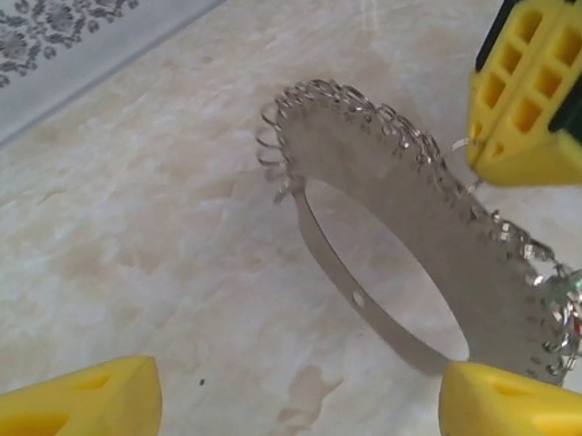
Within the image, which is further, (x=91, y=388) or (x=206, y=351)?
(x=206, y=351)

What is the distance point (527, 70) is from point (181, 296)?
0.954ft

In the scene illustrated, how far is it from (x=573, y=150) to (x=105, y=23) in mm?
591

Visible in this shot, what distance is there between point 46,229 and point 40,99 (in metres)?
0.209

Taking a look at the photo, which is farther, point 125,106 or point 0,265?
point 125,106

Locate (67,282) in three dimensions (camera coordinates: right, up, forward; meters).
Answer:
(-0.174, -0.051, 0.414)

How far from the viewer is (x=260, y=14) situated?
25.12 inches

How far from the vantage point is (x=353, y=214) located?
1.337 ft

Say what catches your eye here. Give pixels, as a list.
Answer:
- keyring (411, 197)

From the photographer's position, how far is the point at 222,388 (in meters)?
0.336

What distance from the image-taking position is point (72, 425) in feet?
0.226

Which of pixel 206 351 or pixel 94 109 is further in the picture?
pixel 94 109

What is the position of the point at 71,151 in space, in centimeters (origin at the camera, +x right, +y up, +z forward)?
(-21.9, 6.6, 52.4)

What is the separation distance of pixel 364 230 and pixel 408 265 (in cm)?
4.5

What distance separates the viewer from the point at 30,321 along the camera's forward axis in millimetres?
396

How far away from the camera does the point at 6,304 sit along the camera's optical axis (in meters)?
0.412

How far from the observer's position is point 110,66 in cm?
62.7

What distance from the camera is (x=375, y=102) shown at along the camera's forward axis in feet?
1.605
